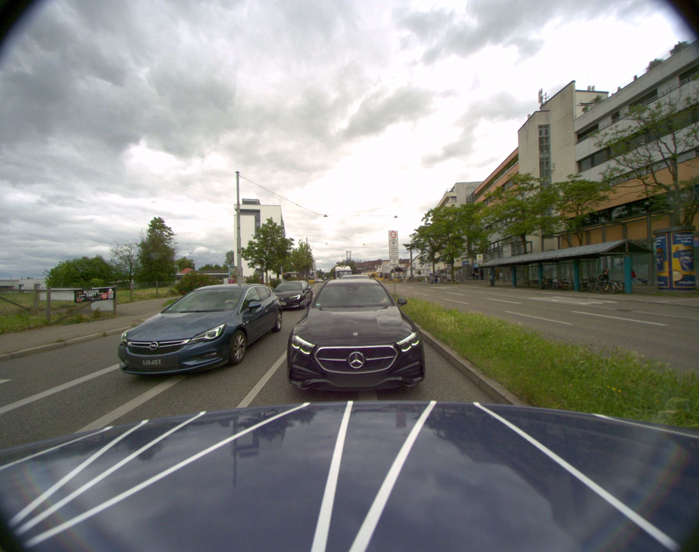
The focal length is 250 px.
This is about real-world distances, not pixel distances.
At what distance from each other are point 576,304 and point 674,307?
3.60m

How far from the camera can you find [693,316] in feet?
33.1

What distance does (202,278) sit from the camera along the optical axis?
1549 cm

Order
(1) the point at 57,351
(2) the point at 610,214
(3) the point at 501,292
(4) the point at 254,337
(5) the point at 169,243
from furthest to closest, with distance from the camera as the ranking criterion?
(5) the point at 169,243 → (2) the point at 610,214 → (3) the point at 501,292 → (1) the point at 57,351 → (4) the point at 254,337

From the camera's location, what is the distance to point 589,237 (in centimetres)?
2759

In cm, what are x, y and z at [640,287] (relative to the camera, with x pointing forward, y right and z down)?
(2106, 2486, 72)

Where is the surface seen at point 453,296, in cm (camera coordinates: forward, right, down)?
(1895, 793, 139)

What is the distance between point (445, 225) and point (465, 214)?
402 centimetres

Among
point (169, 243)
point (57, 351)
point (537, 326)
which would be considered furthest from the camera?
point (169, 243)

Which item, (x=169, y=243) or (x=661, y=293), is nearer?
(x=661, y=293)

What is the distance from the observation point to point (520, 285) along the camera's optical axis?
28.7 meters

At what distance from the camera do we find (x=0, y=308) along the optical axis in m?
12.0

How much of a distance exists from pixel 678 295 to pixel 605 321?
11648 mm

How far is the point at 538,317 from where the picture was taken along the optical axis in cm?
1005

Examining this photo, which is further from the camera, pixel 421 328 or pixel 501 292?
pixel 501 292

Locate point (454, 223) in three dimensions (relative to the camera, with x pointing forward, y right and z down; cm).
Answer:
(3627, 1531, -817)

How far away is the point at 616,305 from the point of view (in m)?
13.5

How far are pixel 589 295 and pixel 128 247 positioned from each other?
64.7 m

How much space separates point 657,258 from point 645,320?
10.7 meters

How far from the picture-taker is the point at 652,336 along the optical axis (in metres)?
6.77

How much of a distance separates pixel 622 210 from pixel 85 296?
154 feet

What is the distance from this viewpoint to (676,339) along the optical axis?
21.2 ft

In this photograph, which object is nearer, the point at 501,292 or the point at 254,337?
the point at 254,337
